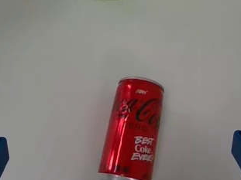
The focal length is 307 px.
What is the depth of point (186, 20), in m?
0.421
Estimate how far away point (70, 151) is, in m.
0.315
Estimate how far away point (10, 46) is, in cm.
35.1
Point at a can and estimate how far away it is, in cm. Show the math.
Location: (133, 131)
Endpoints: (108, 127), (157, 137)
Size in pixels = √((157 - 108)² + (137 - 127)²) = 50 px
Physical size ≈ 5.1 cm
Depth = focal length · physical size / size in pixels = 307 · 5.1 / 50 = 31.3 cm
